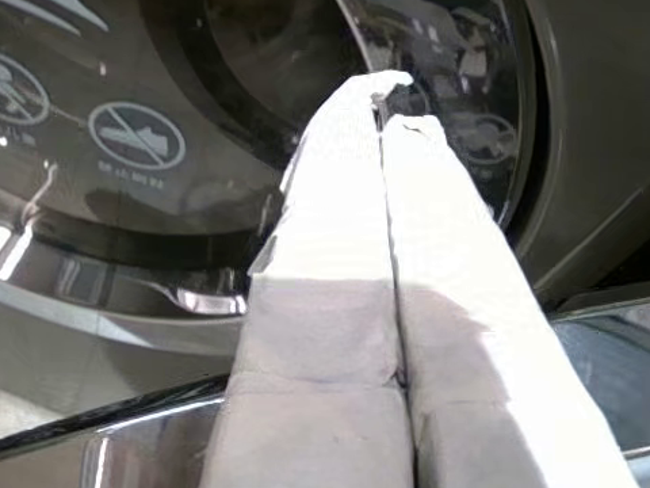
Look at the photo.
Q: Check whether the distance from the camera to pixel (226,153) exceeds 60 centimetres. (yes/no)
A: no
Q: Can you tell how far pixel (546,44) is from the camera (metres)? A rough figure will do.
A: 0.33 metres
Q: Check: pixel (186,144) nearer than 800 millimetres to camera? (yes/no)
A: yes
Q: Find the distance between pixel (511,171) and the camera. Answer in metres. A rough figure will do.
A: 0.39 metres
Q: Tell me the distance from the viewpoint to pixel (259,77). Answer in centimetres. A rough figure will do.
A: 40 centimetres
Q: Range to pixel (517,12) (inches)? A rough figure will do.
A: 12 inches
